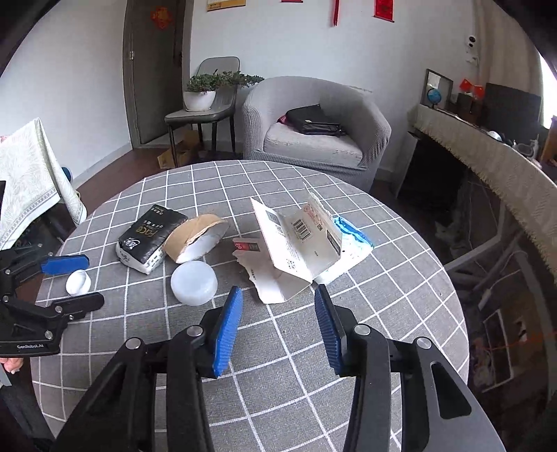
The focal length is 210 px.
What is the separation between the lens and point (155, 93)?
1747 mm

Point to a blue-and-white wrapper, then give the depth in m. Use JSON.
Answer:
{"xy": [352, 243], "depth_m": 0.194}

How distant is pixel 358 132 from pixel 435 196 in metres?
0.747

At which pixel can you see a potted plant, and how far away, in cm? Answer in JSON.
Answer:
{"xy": [202, 93], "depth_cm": 105.0}

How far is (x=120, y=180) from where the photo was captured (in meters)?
1.315

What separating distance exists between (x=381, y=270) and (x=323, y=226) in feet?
0.268

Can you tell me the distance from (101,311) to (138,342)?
0.127 m

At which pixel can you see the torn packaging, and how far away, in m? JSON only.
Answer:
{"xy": [296, 250], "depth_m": 0.168}

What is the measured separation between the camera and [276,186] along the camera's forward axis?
11.51 inches

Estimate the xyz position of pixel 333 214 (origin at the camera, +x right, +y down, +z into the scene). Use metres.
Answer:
(0.068, -0.025, 0.255)

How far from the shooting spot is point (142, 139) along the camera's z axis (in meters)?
1.875

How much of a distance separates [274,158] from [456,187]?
1268 millimetres

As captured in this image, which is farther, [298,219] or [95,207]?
[95,207]

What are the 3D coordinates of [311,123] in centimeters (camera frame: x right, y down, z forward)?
(18.0, -58.7, 101.7)

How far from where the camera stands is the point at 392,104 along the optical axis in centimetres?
112.7

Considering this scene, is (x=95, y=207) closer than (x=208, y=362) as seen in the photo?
No

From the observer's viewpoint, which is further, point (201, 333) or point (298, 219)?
point (298, 219)

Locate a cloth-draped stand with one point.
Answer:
(31, 177)

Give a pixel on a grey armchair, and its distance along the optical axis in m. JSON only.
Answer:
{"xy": [313, 128], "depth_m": 1.002}

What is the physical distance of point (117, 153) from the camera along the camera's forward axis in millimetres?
1638

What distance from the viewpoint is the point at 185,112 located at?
1.139m

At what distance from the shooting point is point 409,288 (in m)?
0.177
